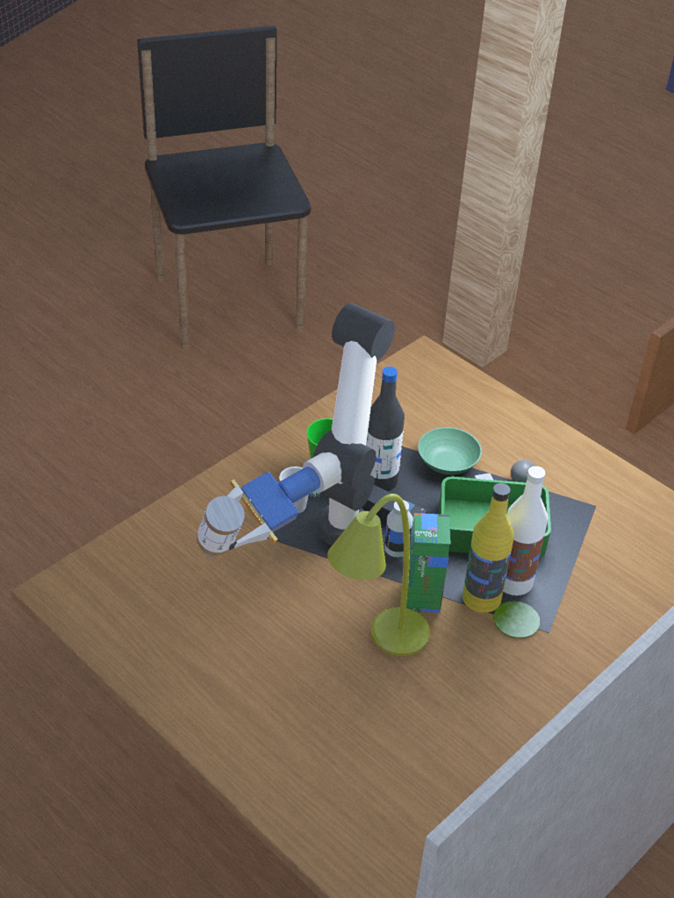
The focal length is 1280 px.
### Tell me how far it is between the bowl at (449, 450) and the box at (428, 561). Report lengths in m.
About 0.48 m apart.

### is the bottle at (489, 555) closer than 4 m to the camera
Yes.

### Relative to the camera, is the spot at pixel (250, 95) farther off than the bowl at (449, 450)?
Yes.

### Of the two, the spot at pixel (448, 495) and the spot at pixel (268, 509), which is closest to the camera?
That's the spot at pixel (268, 509).

